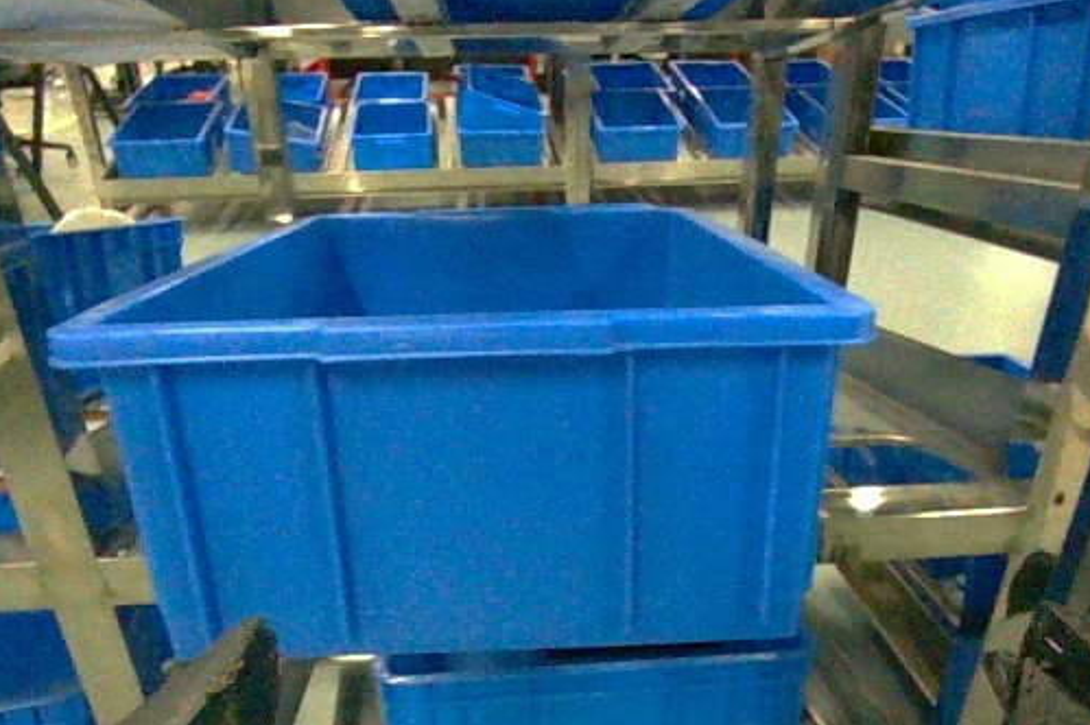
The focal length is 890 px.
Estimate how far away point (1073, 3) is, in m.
0.857
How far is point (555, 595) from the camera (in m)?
0.423
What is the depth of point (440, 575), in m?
0.416
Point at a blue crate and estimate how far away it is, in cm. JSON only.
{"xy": [479, 420], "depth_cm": 38.3}
